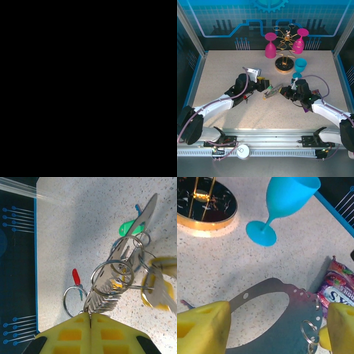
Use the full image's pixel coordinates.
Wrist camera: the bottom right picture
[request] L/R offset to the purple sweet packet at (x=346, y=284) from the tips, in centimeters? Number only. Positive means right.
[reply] 14.6
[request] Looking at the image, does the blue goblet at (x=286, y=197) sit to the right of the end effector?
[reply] yes
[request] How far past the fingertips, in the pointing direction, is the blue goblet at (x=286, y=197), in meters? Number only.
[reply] 0.257
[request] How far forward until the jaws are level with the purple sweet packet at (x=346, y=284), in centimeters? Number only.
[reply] 26.2
